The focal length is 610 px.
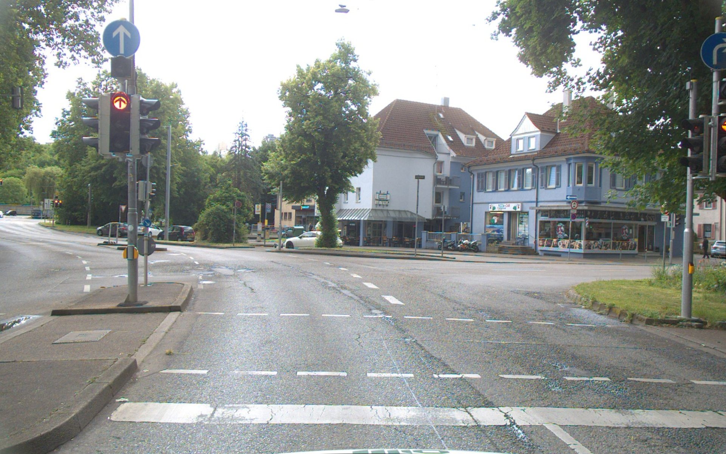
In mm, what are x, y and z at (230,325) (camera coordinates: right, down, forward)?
(-2051, 1432, 9015)

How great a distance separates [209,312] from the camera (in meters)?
10.2

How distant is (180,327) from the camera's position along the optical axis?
344 inches

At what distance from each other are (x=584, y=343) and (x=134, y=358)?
587cm

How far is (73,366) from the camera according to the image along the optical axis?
5771 millimetres

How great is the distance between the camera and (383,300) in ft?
41.3

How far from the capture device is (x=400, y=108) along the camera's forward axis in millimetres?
62731

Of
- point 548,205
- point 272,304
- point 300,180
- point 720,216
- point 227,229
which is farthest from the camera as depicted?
point 720,216

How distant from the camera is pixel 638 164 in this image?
1550 centimetres

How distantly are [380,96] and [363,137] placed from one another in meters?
6.22

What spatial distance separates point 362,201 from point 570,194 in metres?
22.0

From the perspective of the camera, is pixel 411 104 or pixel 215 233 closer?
pixel 215 233

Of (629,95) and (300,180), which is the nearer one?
(629,95)

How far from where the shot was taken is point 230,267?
2126 centimetres

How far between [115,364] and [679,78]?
12.2 m

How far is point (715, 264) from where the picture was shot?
63.7 feet

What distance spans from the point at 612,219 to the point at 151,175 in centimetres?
4901

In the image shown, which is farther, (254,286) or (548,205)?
(548,205)

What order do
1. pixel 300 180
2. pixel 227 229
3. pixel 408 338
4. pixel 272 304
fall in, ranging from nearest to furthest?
pixel 408 338 → pixel 272 304 → pixel 300 180 → pixel 227 229

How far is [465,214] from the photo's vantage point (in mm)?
61662

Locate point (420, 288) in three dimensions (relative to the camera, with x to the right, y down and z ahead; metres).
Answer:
(1.34, 1.60, 15.83)

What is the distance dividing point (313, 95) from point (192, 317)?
2506 cm

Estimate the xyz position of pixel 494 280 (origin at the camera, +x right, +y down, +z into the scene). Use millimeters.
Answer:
(4080, 1766, 19822)
